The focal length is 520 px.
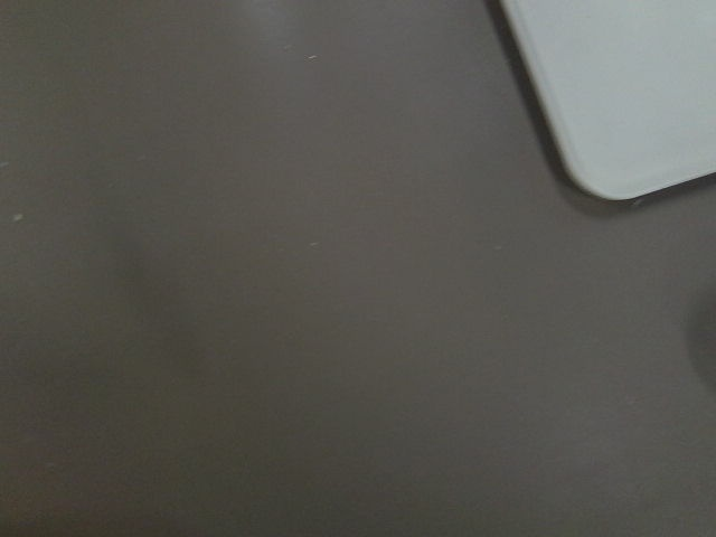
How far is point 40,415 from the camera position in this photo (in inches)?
11.93

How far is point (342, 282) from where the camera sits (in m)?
0.327

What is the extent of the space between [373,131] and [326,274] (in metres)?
0.099

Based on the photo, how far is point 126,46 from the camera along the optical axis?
32.9 centimetres

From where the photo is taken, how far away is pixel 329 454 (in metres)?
0.316

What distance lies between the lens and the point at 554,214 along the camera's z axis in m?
0.345

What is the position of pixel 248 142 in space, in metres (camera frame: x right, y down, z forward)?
(-0.070, -0.082, 0.331)

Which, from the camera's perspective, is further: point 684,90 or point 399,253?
point 684,90

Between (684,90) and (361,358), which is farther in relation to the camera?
(684,90)

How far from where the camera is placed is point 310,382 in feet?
1.047

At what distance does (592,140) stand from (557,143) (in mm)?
24

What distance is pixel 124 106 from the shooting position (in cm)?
32.5

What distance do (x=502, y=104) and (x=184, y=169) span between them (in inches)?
8.38

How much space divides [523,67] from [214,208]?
0.227 meters

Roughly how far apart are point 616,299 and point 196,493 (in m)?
0.291

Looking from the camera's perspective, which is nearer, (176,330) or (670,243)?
(176,330)

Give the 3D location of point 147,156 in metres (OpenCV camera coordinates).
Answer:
(-0.131, -0.072, 0.324)

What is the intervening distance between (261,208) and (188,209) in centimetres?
4.4

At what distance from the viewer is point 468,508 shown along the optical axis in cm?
32.0

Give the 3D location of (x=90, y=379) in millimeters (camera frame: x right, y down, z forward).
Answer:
(-159, 64, 308)

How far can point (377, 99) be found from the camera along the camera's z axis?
0.342m
